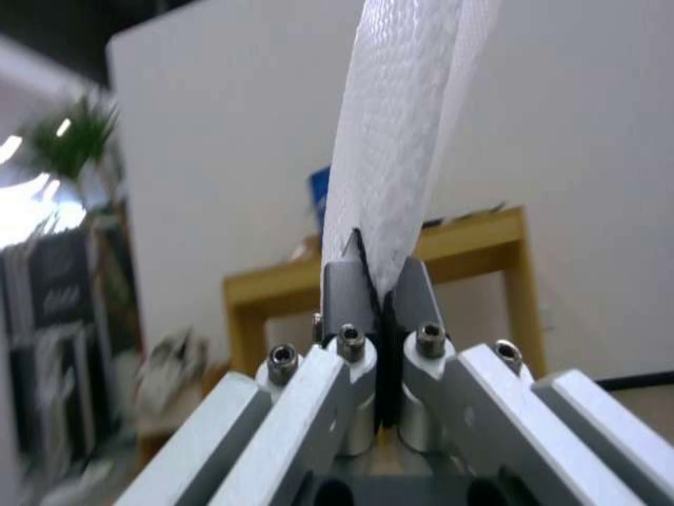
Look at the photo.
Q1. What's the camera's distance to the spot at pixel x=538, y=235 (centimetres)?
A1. 173.2 centimetres

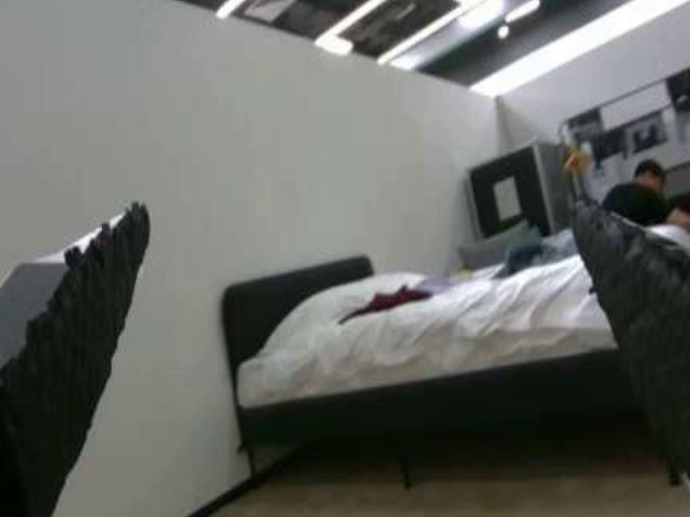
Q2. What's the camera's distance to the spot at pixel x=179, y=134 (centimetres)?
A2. 270.1 centimetres

